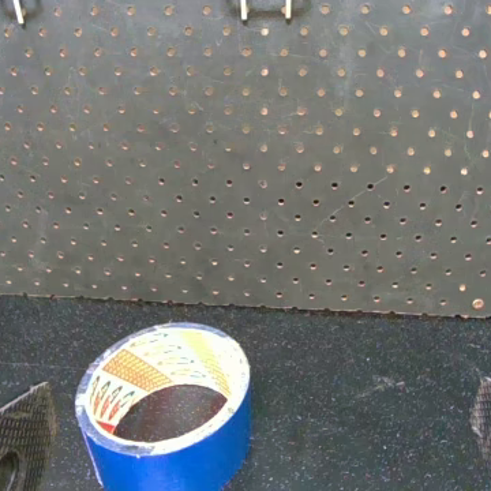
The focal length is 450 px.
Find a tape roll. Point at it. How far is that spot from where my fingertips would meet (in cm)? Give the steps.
Where the fingertips would meet: pixel (266, 387), depth ≈ 9.9 cm
Tape roll: pixel (162, 393), depth ≈ 29.0 cm
Ahead = object depth - fingertip depth = 29.0 - 9.9 = 19.1 cm
Right of the fingertips ≈ -6.7 cm
Down from the fingertips ≈ 6.3 cm
Total distance = √(ahead² + right² + down²) = √(19.1² + (-6.7)² + 6.3²) = 21.2 cm
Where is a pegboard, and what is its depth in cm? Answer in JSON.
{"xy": [396, 156], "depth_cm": 30.9}
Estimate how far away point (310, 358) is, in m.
0.316
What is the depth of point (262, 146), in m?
0.316
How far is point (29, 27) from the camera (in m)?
0.304
